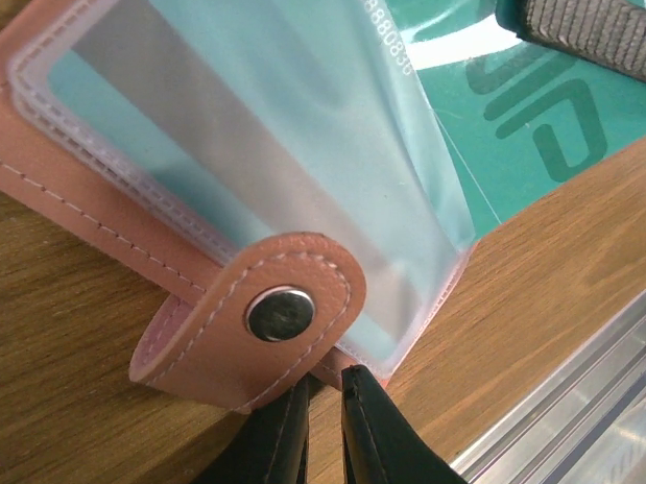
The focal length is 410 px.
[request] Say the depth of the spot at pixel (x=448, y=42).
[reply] Estimated at 78 millimetres.
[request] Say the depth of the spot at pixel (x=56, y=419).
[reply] Estimated at 70 millimetres.
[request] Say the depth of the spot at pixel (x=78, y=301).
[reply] Estimated at 68 millimetres.
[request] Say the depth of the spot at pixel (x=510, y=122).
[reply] Estimated at 89 millimetres.
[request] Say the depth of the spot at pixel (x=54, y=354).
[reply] Estimated at 67 millimetres.
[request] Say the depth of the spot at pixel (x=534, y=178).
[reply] Estimated at 97 millimetres.
